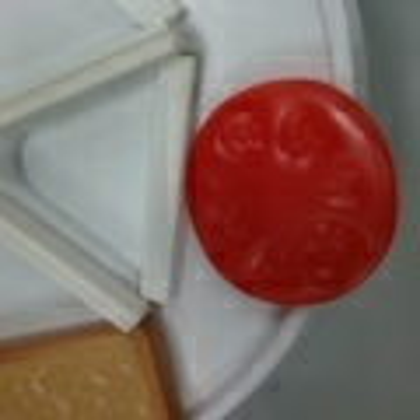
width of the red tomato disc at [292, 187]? Approximately 6.3 cm.
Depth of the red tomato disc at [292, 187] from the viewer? Looks like 15.6 cm.
